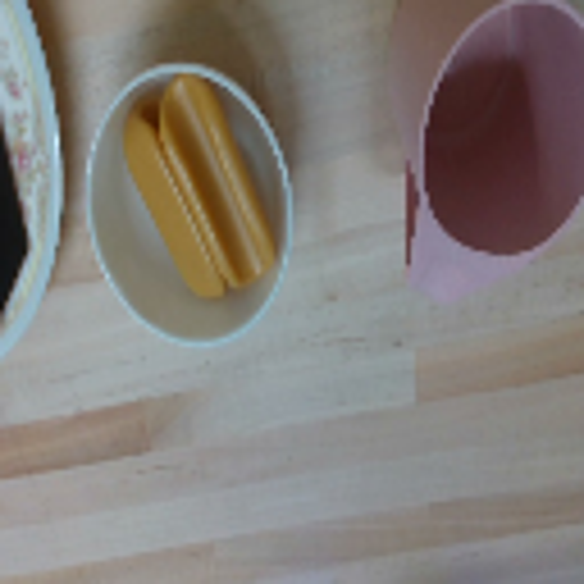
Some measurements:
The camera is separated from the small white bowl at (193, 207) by 0.275 m.
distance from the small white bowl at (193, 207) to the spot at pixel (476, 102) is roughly 0.157 m
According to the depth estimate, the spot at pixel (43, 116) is 0.281 m from the camera.
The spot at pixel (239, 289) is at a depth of 0.298 m.
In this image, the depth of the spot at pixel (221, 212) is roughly 0.281 m.
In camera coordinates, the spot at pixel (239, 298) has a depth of 0.295 m.
